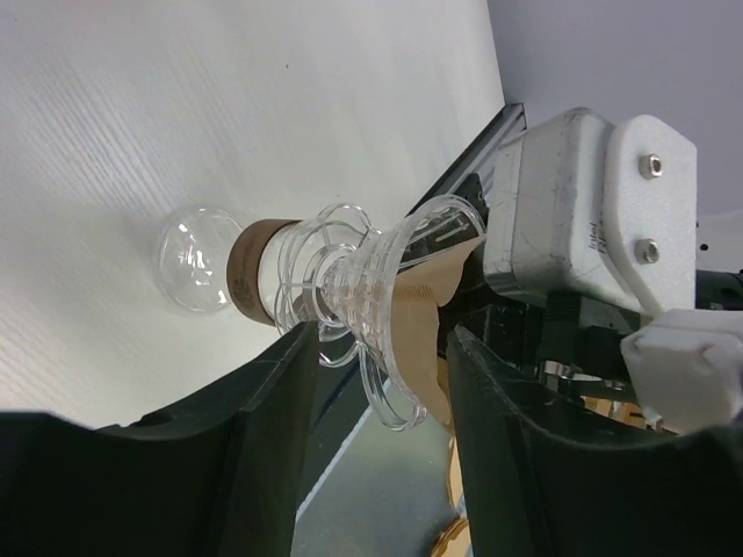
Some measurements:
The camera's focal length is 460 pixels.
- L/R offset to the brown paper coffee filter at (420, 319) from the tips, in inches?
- right: 0.6in
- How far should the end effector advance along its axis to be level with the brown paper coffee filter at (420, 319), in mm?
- about 24mm
